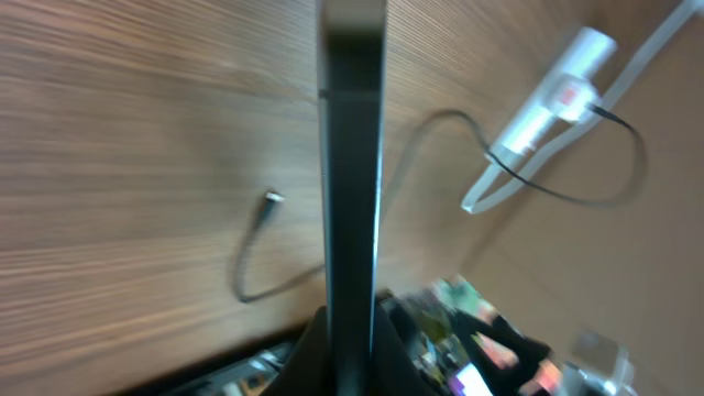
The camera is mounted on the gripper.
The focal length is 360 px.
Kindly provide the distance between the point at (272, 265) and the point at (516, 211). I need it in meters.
~0.708 meters
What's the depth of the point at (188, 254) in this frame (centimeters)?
~28.5 centimeters
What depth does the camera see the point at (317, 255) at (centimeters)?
~41.9 centimeters
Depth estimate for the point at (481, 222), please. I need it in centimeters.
~76.4 centimeters
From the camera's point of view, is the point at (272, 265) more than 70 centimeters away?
No
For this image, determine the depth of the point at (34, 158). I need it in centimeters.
~17.3 centimeters
